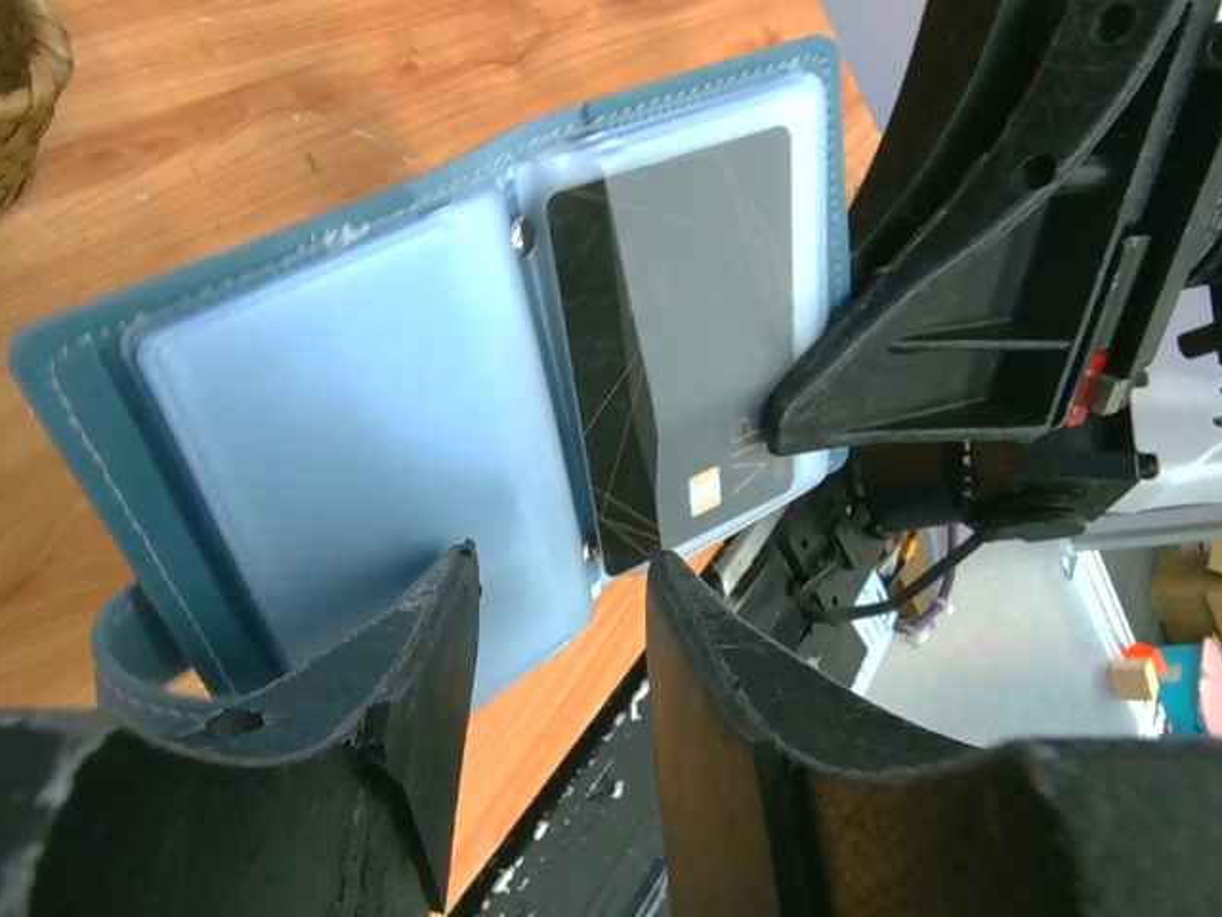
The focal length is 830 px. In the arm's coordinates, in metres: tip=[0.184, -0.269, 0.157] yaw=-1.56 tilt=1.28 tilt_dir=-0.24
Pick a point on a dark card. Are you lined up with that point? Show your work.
Dark card: pixel (671, 234)
Spot straight below the gripper: (522, 571)
Gap right in the image ≈ 0.008 m
Gap up in the image ≈ 0.060 m
Image right, in the arm's axes = (cos(yaw), sin(yaw)) = (cos(-1.56), sin(-1.56)) = (0.011, -1.000)
Image up, in the arm's axes = (-sin(yaw), cos(yaw)) = (1.000, 0.011)
Move = gap right × image right + gap up × image up = 0.008 × (0.011, -1.000) + 0.060 × (1.000, 0.011) = (0.060, -0.007) m
Goal = tip + move = (0.184, -0.269) + (0.060, -0.007) = (0.244, -0.276) m
Length of the move = √(0.060² + (-0.007)²) = 0.060 m
Lined up (within 0.02 m)? 0.060 ≥ 0.02, so no
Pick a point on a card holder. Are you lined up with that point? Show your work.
Card holder: pixel (321, 405)
Spot straight below the gripper: (522, 571)
Gap right in the image ≈ -0.048 m
Gap up in the image ≈ 0.018 m
Image right, in the arm's axes = (cos(yaw), sin(yaw)) = (cos(-1.56), sin(-1.56)) = (0.011, -1.000)
Image up, in the arm's axes = (-sin(yaw), cos(yaw)) = (1.000, 0.011)
Move = gap right × image right + gap up × image up = -0.048 × (0.011, -1.000) + 0.018 × (1.000, 0.011) = (0.017, 0.048) m
Goal = tip + move = (0.184, -0.269) + (0.017, 0.048) = (0.201, -0.221) m
Length of the move = √(0.017² + 0.048²) = 0.051 m
Lined up (within 0.02 m)? 0.051 ≥ 0.02, so no
